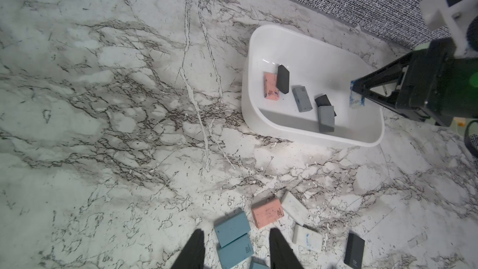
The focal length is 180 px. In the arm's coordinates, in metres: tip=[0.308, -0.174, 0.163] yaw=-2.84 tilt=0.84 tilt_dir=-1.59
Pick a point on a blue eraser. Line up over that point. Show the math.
Blue eraser: pixel (237, 250)
Spot straight below the gripper: (194, 213)
Error right in the image: about 0.056 m
Error up in the image: about -0.040 m
Image right, in the arm's axes = (cos(yaw), sin(yaw)) = (cos(-2.84), sin(-2.84)) = (-0.955, -0.297)
Image up, in the arm's axes = (-sin(yaw), cos(yaw)) = (0.297, -0.955)
Move = error right * image right + error up * image up = 0.056 * (-0.955, -0.297) + (-0.040) * (0.297, -0.955) = (-0.065, 0.022) m
Goal = tip + move = (0.308, -0.174) + (-0.065, 0.022) = (0.243, -0.152) m
Distance to move = sqrt((-0.065)^2 + 0.022^2) = 0.069 m
Lined up before moving (within 0.02 m)? 0.069 >= 0.02, so no
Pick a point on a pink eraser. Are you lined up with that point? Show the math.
Pink eraser: pixel (266, 213)
Spot straight below the gripper: (194, 213)
Error right in the image: about 0.097 m
Error up in the image: about -0.001 m
Image right, in the arm's axes = (cos(yaw), sin(yaw)) = (cos(-2.84), sin(-2.84)) = (-0.955, -0.297)
Image up, in the arm's axes = (-sin(yaw), cos(yaw)) = (0.297, -0.955)
Move = error right * image right + error up * image up = 0.097 * (-0.955, -0.297) + (-0.001) * (0.297, -0.955) = (-0.093, -0.028) m
Goal = tip + move = (0.308, -0.174) + (-0.093, -0.028) = (0.215, -0.202) m
Distance to move = sqrt((-0.093)^2 + (-0.028)^2) = 0.097 m
Lined up (within 0.02 m)? 0.097 >= 0.02, so no
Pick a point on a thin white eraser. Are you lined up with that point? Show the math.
Thin white eraser: pixel (293, 207)
Spot straight below the gripper: (194, 213)
Error right in the image: about 0.142 m
Error up in the image: about 0.006 m
Image right, in the arm's axes = (cos(yaw), sin(yaw)) = (cos(-2.84), sin(-2.84)) = (-0.955, -0.297)
Image up, in the arm's axes = (-sin(yaw), cos(yaw)) = (0.297, -0.955)
Move = error right * image right + error up * image up = 0.142 * (-0.955, -0.297) + 0.006 * (0.297, -0.955) = (-0.134, -0.048) m
Goal = tip + move = (0.308, -0.174) + (-0.134, -0.048) = (0.174, -0.222) m
Distance to move = sqrt((-0.134)^2 + (-0.048)^2) = 0.142 m
Lined up (within 0.02 m)? 0.142 >= 0.02, so no
